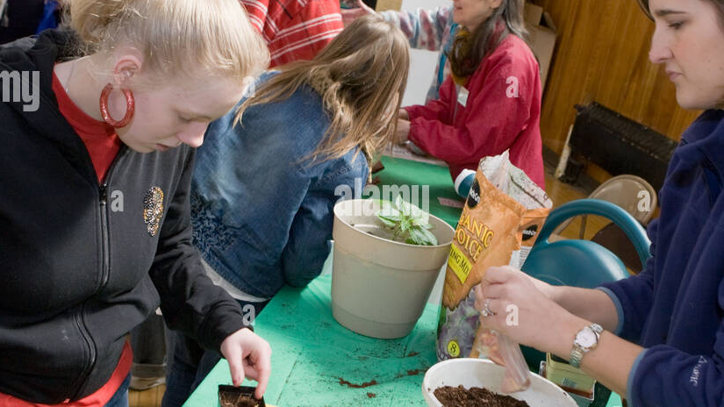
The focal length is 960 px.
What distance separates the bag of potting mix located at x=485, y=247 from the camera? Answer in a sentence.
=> The bag of potting mix located at x=485, y=247 has a depth from the camera of 5.4ft.
